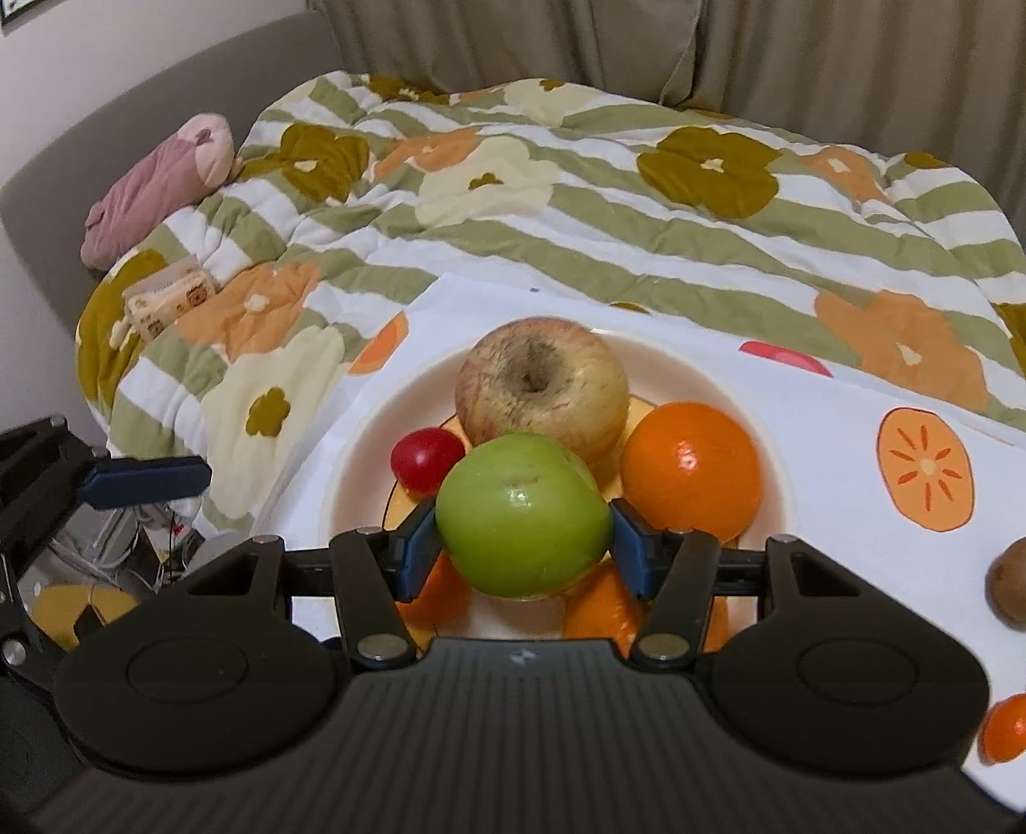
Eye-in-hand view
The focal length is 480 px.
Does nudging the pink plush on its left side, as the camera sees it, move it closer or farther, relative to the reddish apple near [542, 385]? Closer.
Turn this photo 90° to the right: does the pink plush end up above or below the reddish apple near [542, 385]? Above.
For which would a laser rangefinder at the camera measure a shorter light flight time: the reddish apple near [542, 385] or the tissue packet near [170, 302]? The reddish apple.
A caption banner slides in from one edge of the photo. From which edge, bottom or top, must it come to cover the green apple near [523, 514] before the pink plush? Bottom.
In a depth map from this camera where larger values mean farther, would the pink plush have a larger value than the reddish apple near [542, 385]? Yes.
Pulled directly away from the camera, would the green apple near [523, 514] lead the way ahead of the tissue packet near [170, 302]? No.
